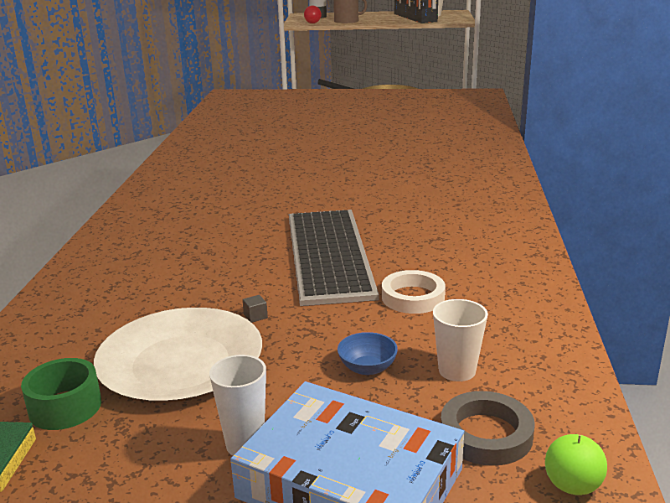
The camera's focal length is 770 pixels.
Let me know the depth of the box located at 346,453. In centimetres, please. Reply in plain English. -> Measured from the camera, the box located at 346,453 is 84.2cm away.
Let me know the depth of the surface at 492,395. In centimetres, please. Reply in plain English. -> Measured from the camera, the surface at 492,395 is 98.6cm away.
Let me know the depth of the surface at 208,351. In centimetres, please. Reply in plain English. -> Measured from the camera, the surface at 208,351 is 113.1cm away.
